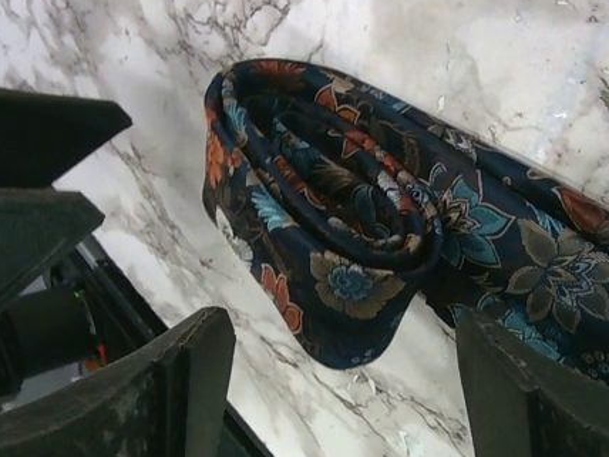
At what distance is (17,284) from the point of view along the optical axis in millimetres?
184

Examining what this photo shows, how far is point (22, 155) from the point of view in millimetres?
264

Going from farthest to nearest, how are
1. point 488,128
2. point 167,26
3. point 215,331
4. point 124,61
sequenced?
point 124,61
point 167,26
point 488,128
point 215,331

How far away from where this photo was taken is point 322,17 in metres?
0.211

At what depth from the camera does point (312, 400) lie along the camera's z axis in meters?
0.269

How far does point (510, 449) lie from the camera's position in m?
0.091

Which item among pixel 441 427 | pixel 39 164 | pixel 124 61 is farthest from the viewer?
pixel 124 61

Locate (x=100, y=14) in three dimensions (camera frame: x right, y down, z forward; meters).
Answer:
(-0.121, -0.128, 0.351)

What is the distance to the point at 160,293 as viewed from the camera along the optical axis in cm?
37.5

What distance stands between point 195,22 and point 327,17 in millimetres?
92

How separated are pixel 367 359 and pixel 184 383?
0.224 feet

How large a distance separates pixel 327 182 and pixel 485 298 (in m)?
0.062

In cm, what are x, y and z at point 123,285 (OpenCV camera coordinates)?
(-13.2, 4.2, 42.5)

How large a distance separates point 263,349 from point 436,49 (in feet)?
0.587

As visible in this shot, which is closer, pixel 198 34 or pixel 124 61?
pixel 198 34

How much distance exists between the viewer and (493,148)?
0.541ft

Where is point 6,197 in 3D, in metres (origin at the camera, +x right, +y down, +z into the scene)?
(-0.088, -0.009, 0.176)

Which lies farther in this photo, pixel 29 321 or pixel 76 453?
pixel 29 321

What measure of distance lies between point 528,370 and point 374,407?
0.153 meters

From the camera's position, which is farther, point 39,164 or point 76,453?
point 39,164

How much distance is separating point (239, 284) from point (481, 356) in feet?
0.644

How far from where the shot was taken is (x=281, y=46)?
0.760 ft

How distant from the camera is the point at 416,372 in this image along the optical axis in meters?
0.212
